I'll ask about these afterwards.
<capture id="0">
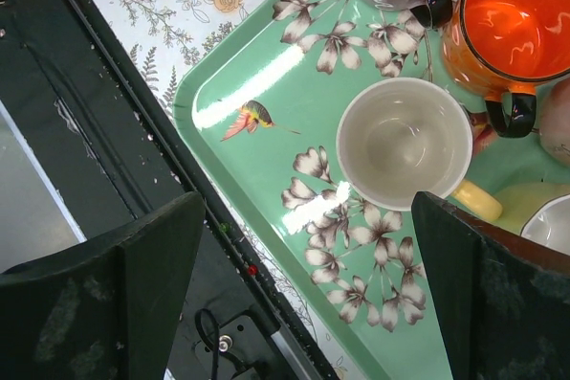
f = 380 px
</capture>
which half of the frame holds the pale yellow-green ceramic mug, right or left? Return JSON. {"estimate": "right"}
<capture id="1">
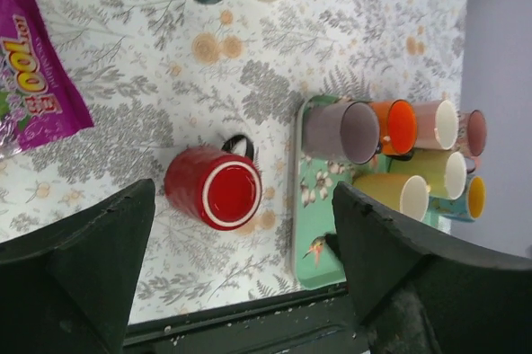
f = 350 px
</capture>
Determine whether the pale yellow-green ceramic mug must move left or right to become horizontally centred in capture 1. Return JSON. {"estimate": "left"}
